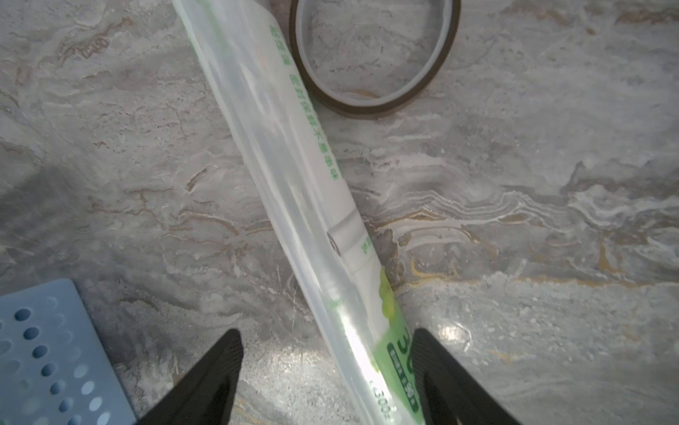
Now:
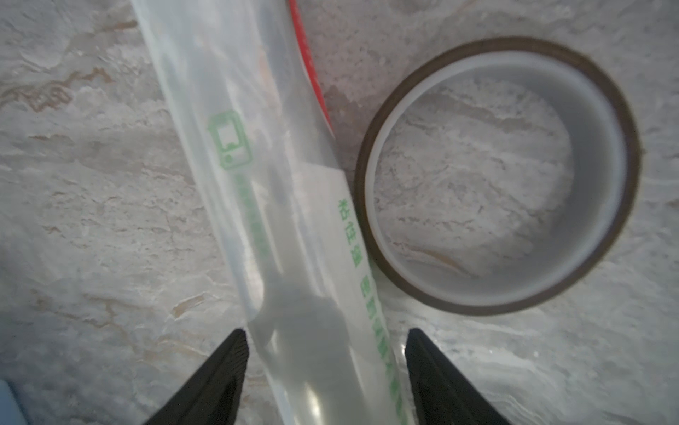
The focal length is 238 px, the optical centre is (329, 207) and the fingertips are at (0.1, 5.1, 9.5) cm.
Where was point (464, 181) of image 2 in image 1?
[367, 32]
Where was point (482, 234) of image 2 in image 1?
[386, 67]
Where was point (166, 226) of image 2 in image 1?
[177, 120]
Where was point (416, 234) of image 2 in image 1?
[343, 80]
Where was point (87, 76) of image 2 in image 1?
[118, 24]
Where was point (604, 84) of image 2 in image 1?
out of view
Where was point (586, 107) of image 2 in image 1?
out of view
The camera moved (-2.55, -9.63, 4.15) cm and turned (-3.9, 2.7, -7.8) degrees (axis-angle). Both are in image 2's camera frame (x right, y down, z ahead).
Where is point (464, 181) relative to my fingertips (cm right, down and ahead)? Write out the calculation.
Match in image 1: (367, 32)
Lens distortion: small, but non-square pixels can throw off triangulation
Depth by eye ≈ 9.9 cm
Right of the camera = (x - centre x) * depth / focal length = (464 - 329) * 9.9 / 238 = 5.6 cm
Down from the camera = (y - centre y) * depth / focal length = (181 - 207) * 9.9 / 238 = -1.1 cm
From the fingertips = (right, down, depth) - fingertips = (5.6, -1.1, 9.9) - (0.1, 5.1, 9.5) = (5.5, -6.2, 0.4) cm
Between the fingers? no
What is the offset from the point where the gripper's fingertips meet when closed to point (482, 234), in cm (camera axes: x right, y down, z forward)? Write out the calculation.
Match in image 1: (386, 67)
Lens distortion: small, but non-square pixels can throw off triangulation
Depth by eye ≈ 10.2 cm
Right of the camera = (x - centre x) * depth / focal length = (482 - 329) * 10.2 / 238 = 6.6 cm
Down from the camera = (y - centre y) * depth / focal length = (234 - 207) * 10.2 / 238 = 1.2 cm
From the fingertips = (right, down, depth) - fingertips = (6.6, 1.2, 10.2) - (0.1, 5.1, 9.5) = (6.5, -3.9, 0.7) cm
Between the fingers? no
